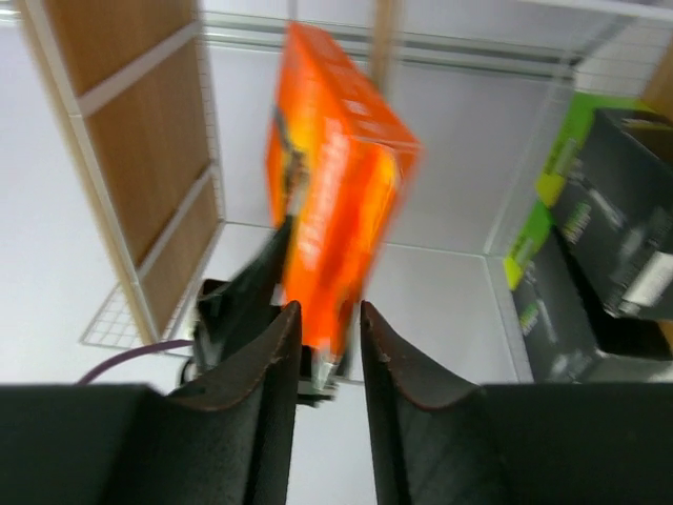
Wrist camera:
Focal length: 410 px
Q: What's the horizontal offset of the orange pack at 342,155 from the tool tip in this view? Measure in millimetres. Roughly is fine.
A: right: 4 millimeters
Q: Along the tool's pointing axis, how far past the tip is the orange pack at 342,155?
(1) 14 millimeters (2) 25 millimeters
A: (2)
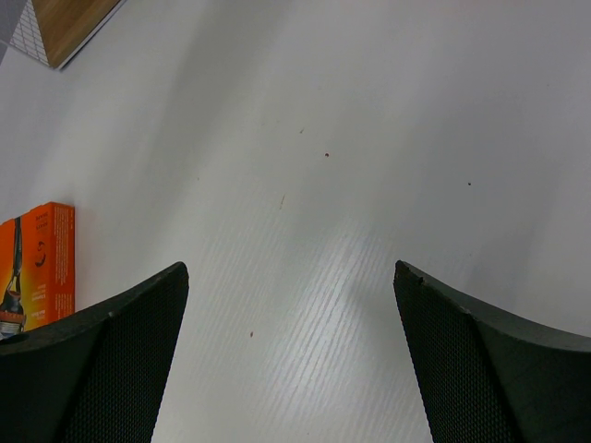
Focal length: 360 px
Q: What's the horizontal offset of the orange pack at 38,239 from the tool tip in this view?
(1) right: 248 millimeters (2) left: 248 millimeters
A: (2)
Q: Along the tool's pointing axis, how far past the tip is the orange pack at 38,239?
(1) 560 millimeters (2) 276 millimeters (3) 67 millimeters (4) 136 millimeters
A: (4)
